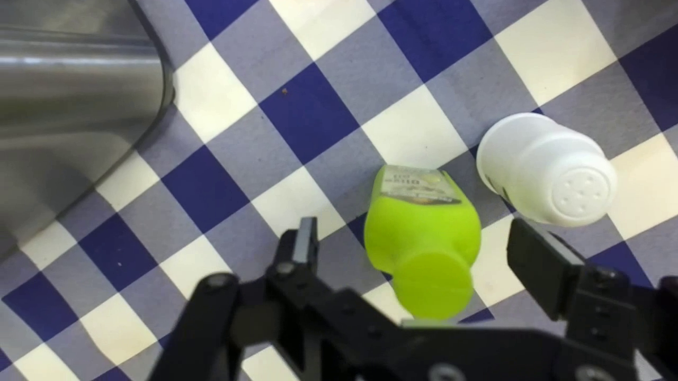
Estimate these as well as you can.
Operator: What's the range from the camera to the point at (155, 36)? A rough figure will do. Write numbers in words.
Robot: Twenty-two centimetres.
Operator: which is nearer, the point at (415, 121) or the white shaker at (548, 169)
Robot: The white shaker at (548, 169).
Operator: Camera-to-toaster at (79, 106) range? A rough figure will do. Write numbers in words.
Robot: Seventeen centimetres.
Operator: What depth would a depth sensor at the camera report for the bottle at (423, 233)? A rough figure will do. Write numbers in words.
Robot: Thirteen centimetres.
Operator: Any idea how far the bottle at (423, 233) is from the white shaker at (548, 169)? A rough figure will do. Write numbers in words.
Robot: Six centimetres.
Operator: The point at (246, 337) and the point at (290, 96): which one is nearer to the camera?
Robot: The point at (246, 337).
